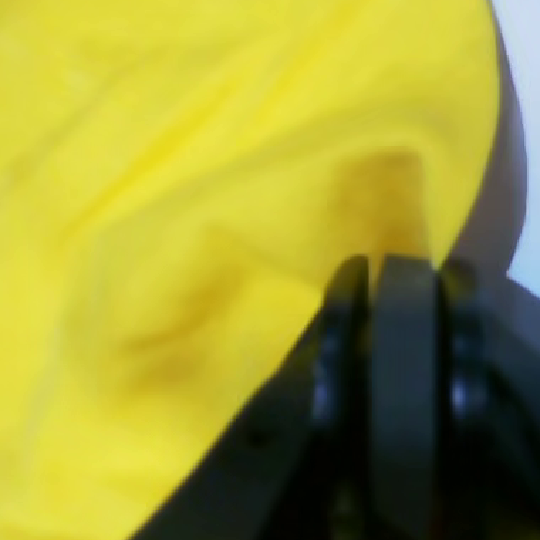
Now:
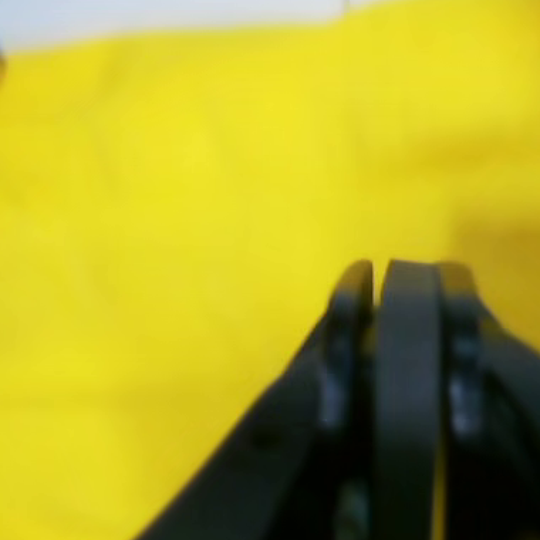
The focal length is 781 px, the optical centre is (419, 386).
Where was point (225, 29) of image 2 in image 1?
out of view
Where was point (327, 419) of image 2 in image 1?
on the gripper
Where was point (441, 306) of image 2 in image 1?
on the gripper
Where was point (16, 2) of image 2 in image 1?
out of view
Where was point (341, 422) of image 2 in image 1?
on the gripper
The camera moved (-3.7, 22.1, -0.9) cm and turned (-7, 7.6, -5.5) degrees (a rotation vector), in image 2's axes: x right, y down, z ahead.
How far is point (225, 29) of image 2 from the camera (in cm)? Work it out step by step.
Same point in image 1: out of view, so can't triangulate
Estimated depth ≈ 18.2 cm
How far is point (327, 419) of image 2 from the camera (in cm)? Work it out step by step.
Same point in image 1: it moves with the camera, so can't triangulate
Estimated depth ≈ 8.8 cm
